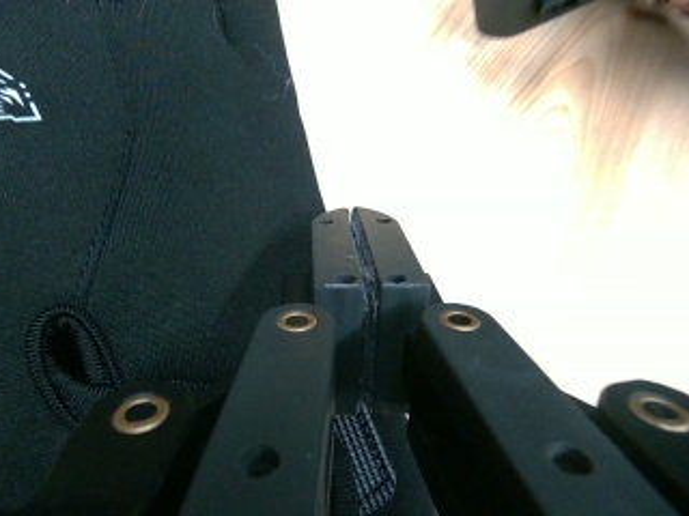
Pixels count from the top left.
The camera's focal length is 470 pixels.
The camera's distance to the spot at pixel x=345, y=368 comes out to 3in.
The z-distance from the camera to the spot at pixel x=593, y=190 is 7in.
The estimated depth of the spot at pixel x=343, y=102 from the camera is 6in.
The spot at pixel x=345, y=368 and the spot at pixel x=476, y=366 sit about 1in from each other.
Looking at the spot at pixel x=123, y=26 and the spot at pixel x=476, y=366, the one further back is the spot at pixel x=123, y=26.
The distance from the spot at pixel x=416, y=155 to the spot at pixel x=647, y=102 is 6in.
